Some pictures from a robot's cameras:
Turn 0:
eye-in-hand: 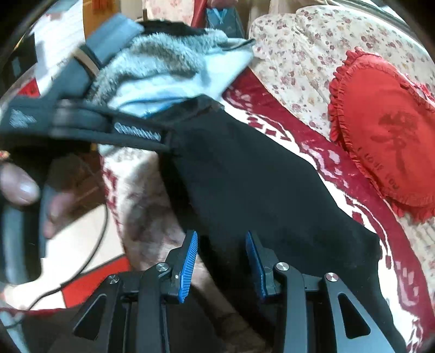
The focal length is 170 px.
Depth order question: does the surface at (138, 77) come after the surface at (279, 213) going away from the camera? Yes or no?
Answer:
Yes
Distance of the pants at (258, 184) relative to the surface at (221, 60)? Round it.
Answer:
Looks like 15 in.
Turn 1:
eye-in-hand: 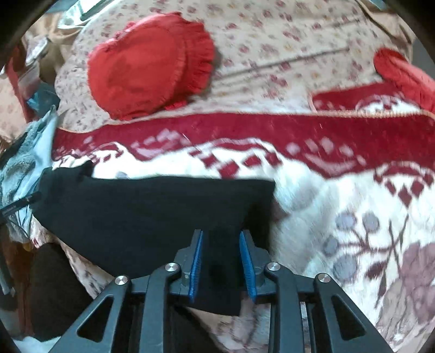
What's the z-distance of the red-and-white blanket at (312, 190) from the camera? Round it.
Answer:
It's 7 in away.
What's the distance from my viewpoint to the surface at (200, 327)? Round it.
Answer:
Approximately 5 in.
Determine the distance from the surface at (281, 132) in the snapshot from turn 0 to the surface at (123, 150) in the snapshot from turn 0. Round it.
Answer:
~11 in
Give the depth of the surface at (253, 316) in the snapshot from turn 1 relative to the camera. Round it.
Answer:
About 5 in.
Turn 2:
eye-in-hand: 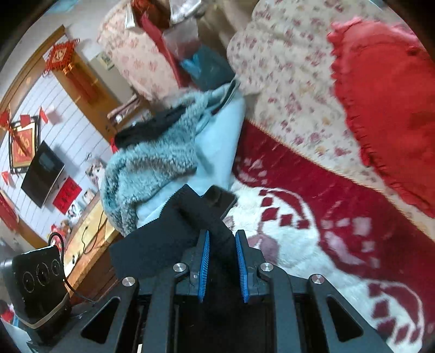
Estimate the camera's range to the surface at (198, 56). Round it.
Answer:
Close to 24 in.
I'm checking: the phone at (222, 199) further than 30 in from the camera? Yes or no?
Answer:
No
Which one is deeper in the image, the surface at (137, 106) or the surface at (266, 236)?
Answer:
The surface at (137, 106), by depth.
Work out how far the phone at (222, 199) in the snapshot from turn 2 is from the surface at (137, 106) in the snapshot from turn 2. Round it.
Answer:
That's roughly 49 in.
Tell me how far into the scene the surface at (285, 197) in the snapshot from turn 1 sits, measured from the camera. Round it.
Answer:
7 in or so.
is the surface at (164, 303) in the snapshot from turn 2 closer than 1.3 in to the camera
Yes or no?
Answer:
No
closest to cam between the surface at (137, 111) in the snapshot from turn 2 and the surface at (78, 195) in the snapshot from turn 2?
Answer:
That's the surface at (137, 111) in the snapshot from turn 2.
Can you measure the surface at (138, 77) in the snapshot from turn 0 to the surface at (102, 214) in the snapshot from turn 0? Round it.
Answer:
I get 26 in.
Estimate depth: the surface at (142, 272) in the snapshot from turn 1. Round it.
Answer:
Estimated at 5 in.
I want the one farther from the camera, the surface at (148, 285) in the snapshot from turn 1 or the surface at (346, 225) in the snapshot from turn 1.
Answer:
I'd go with the surface at (346, 225) in the snapshot from turn 1.
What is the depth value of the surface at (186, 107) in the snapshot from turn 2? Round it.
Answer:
Somewhere near 15 in.
